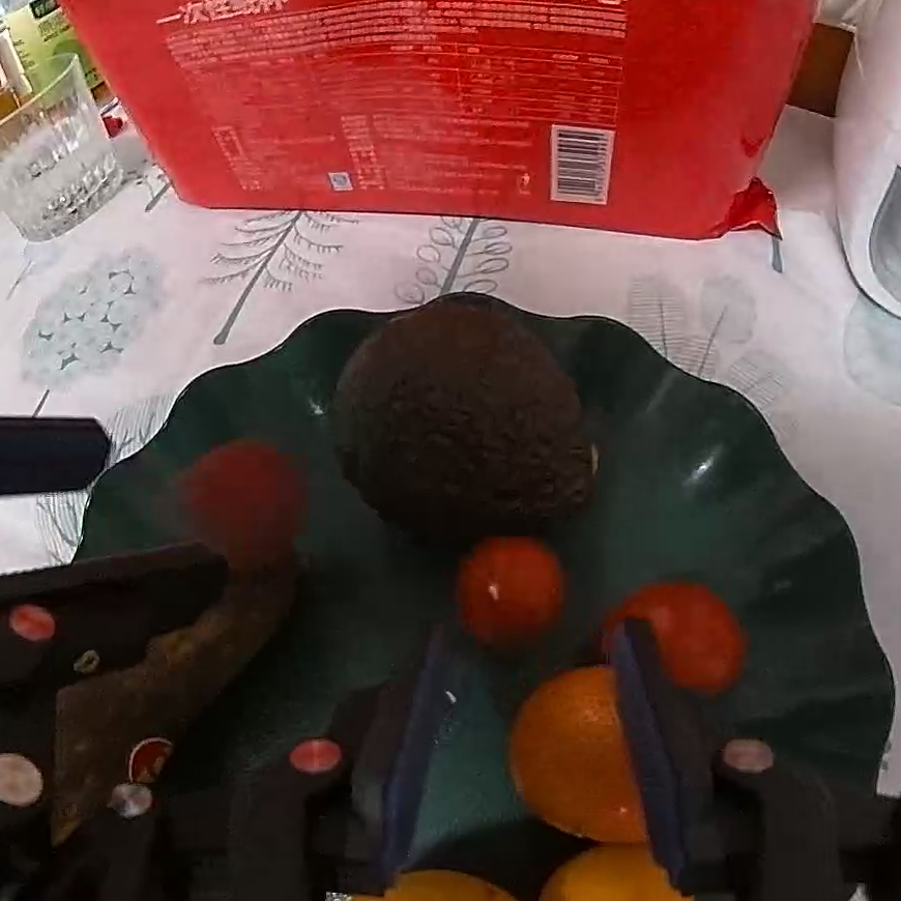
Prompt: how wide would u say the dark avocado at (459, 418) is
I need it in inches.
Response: Just about 2.4 in.

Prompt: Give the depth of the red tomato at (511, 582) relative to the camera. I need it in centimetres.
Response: Looks like 14.8 cm.

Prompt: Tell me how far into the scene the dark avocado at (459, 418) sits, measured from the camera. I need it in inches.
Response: Maybe 5.7 in.

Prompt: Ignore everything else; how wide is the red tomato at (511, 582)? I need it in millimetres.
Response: Just about 26 mm.

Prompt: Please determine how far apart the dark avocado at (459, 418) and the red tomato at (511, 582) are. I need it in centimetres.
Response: approx 4.0 cm

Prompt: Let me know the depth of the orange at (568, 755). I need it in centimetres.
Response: It's 12.2 cm away.

